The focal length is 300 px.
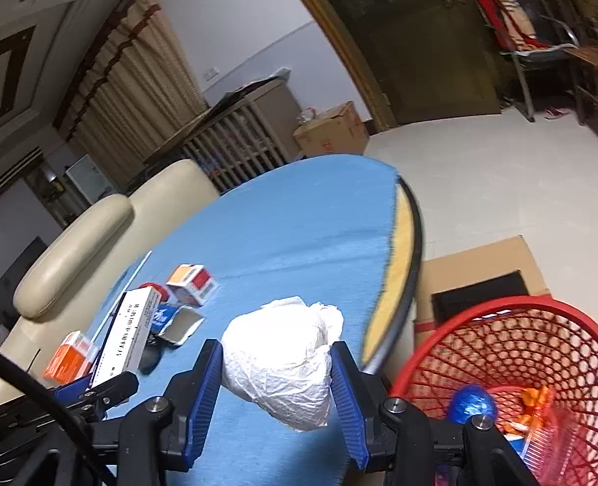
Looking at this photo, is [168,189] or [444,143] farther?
[444,143]

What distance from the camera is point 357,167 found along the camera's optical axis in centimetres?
55.8

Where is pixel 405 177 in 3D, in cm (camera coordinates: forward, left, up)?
(171.2, -64.1, 40.0)

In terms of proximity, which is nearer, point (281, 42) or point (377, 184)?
point (377, 184)

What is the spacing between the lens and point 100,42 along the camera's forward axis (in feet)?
7.685

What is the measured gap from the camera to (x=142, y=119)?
3.049 meters

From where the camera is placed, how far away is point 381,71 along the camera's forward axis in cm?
213.5

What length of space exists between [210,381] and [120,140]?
4.262 metres

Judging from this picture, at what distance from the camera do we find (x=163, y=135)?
3.168 m

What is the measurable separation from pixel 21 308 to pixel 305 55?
2.573 meters

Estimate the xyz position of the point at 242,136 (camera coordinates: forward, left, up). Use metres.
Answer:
(2.223, 0.429, 0.832)

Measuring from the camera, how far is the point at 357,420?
0.234 feet

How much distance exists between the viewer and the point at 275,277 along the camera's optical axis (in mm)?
407

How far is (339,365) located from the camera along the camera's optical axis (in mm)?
97

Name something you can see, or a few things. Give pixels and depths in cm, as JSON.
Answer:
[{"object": "crumpled white paper ball", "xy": [281, 363], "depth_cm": 9.8}, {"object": "blue foil wrapper", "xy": [470, 404], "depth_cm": 24.9}]

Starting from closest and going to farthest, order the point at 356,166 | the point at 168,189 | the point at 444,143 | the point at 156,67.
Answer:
the point at 356,166 < the point at 168,189 < the point at 444,143 < the point at 156,67

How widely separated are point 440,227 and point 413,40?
1570mm

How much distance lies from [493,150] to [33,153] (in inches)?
214.05
